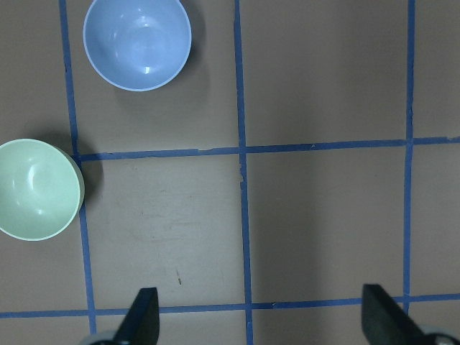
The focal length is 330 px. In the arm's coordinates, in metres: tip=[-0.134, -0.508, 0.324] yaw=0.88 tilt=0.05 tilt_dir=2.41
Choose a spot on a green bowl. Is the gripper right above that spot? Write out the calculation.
Green bowl: pixel (42, 186)
Spot straight below the gripper: (241, 198)
Error right in the picture ≈ -0.290 m
Error up in the picture ≈ 0.024 m
Picture right, in the arm's axes = (cos(yaw), sin(yaw)) = (cos(0.88), sin(0.88)) = (0.637, 0.771)
Picture up, in the arm's axes = (-sin(yaw), cos(yaw)) = (-0.771, 0.637)
Move = error right · picture right + error up · picture up = -0.290 · (0.637, 0.771) + 0.024 · (-0.771, 0.637) = (-0.203, -0.208) m
New position = tip + move = (-0.134, -0.508) + (-0.203, -0.208) = (-0.337, -0.716) m
Length of the move = √((-0.203)² + (-0.208)²) = 0.291 m
Lined up (within 0.02 m)? 0.291 ≥ 0.02, so no
